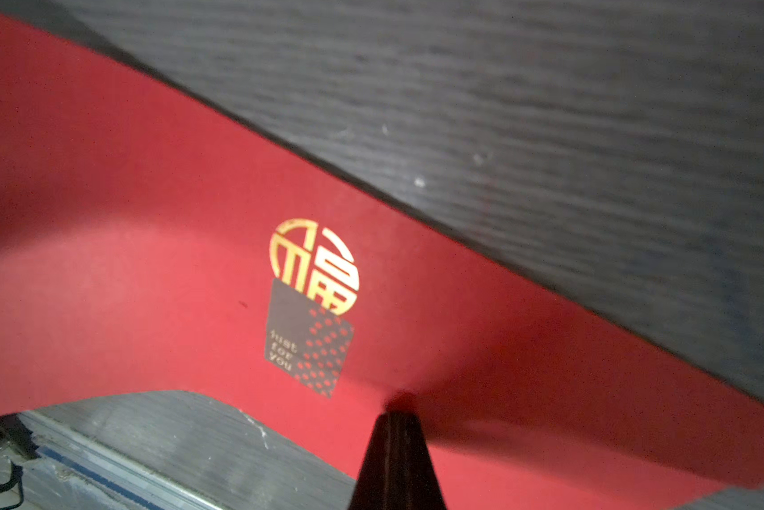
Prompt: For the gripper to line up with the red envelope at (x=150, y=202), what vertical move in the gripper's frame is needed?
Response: Target offset 0.066 metres up.

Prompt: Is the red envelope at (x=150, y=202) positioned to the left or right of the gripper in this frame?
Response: The answer is left.

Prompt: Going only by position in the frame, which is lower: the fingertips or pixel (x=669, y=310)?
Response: The fingertips are lower in the frame.

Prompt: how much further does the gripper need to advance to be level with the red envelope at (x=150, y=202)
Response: It's 0.010 metres.

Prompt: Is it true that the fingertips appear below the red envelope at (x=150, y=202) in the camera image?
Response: Yes.

